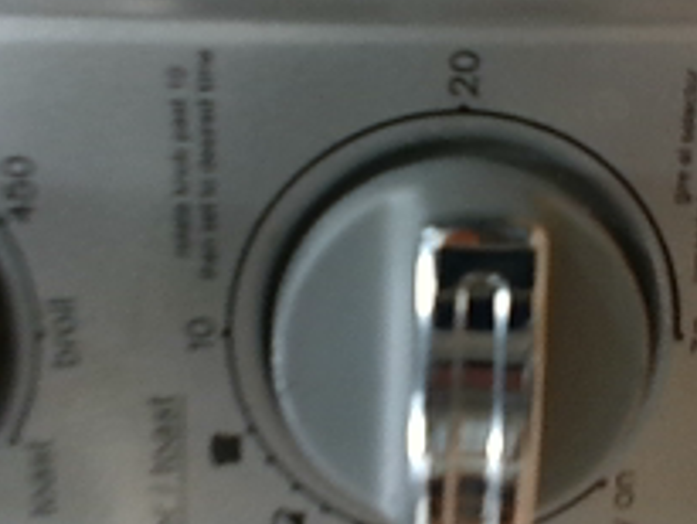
please estimate depth for the surface at <569, 290>
Around 9.2 centimeters
Depth of the surface at <368, 131> from the viewer?
Around 9.4 centimeters
Estimate, in the real 3D scene, the distance from the surface at <569, 290> to the surface at <8, 284>.
Around 5.2 centimeters
5 centimeters — is the surface at <113, 267> closer than that to the camera? Write 1 for yes and 0 for no.
0
Which would the camera see as farther away: the surface at <22, 413> or the surface at <535, 253>?
The surface at <22, 413>
Camera distance of the surface at <8, 284>?
Around 9.9 centimeters
Now find how far the surface at <22, 413> is from the surface at <535, 253>.
Around 5.3 centimeters
